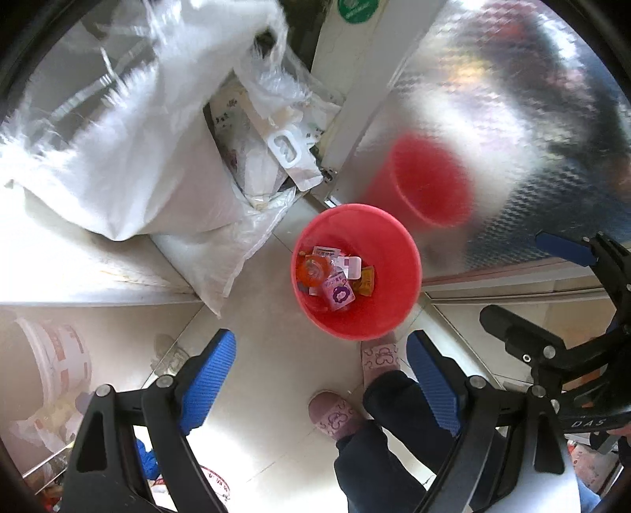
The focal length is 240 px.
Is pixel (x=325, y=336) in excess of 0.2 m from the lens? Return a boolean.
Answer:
True
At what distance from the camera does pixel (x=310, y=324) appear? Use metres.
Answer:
0.520 m.
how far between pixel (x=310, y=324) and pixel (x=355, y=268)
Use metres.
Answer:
0.158 m.
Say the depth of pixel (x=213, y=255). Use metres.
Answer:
0.379 m.
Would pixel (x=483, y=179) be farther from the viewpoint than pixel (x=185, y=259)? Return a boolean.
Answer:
False
